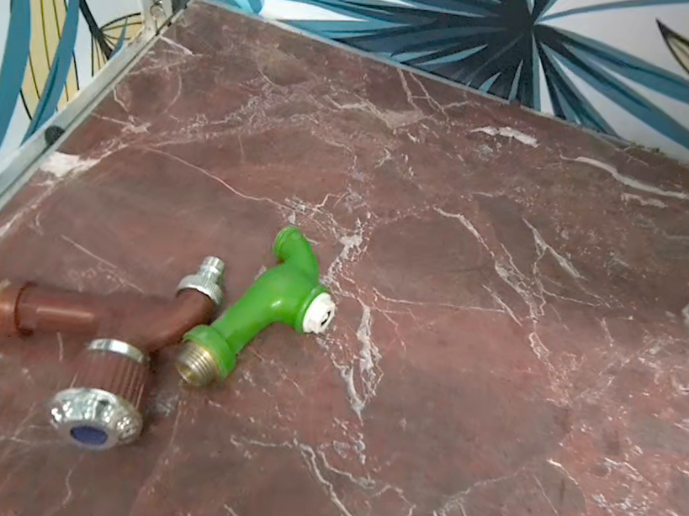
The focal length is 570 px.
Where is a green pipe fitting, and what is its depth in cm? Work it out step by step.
Pixel: (288, 296)
Opposite edges: (205, 386), (317, 264)
Apparent size = sqrt((317 - 205)**2 + (386 - 264)**2) = 166 px
Physical size ~ 8.7 cm
Distance = focal length * physical size / apparent size = 570 * 8.7 / 166 = 29.9 cm
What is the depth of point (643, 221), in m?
0.430
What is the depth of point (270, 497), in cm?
26.2
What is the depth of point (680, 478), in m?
0.310
